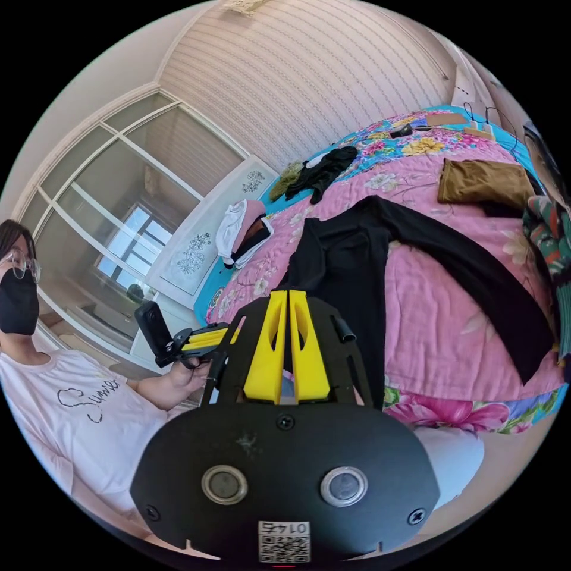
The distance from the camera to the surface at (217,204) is 117 cm.
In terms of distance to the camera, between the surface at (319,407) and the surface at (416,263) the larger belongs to the surface at (416,263).
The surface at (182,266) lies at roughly 103 cm from the camera.
